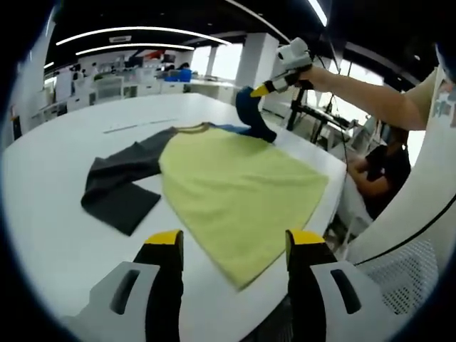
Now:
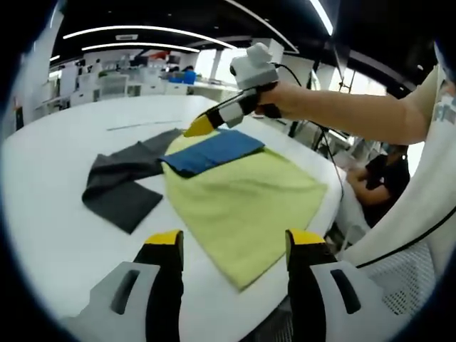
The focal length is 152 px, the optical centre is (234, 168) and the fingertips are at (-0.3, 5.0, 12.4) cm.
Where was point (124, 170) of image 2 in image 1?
[121, 172]
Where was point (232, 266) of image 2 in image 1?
[231, 264]
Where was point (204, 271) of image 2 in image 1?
[203, 270]
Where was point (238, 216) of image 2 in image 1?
[237, 214]
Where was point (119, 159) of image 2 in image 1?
[116, 161]
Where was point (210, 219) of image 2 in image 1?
[209, 218]
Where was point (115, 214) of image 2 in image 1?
[113, 216]
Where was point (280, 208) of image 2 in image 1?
[279, 203]
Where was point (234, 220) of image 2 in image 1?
[233, 218]
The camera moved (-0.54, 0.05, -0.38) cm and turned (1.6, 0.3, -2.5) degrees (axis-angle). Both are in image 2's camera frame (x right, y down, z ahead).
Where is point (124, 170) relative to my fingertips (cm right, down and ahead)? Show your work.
Match in image 1: (121, 172)
Lens distortion: too large to triangulate
Estimated depth ≈ 22.7 cm
Right of the camera ≈ -20.3 cm
Down from the camera ≈ 0.3 cm
From the fingertips = (right, down, depth) - fingertips = (-20.3, 0.3, 22.7) - (-0.3, 5.0, 12.4) = (-20.0, -4.7, 10.3) cm
If I closed now, would that point be between the fingertips? no
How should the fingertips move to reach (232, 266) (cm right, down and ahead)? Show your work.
Match in image 1: (231, 264)
Lens distortion: too large to triangulate
Estimated depth ≈ 15.6 cm
Right of the camera ≈ -0.2 cm
Down from the camera ≈ 11.7 cm
From the fingertips = (right, down, depth) - fingertips = (-0.2, 11.7, 15.6) - (-0.3, 5.0, 12.4) = (0.1, 6.7, 3.2) cm
If I closed now, would that point be between the fingertips? no
